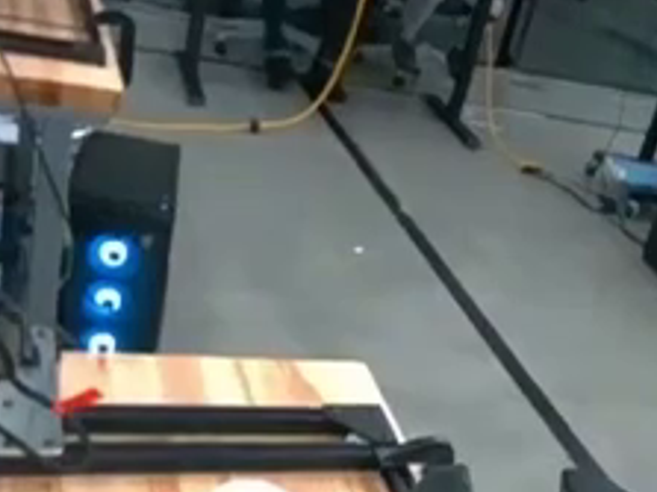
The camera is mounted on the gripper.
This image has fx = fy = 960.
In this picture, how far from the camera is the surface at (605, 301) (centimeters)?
340.9 cm
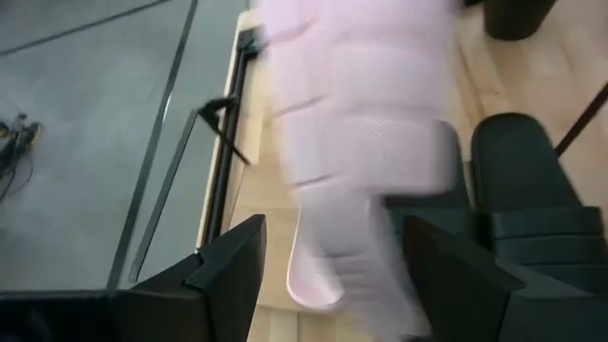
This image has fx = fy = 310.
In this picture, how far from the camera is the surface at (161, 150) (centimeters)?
189.1 cm
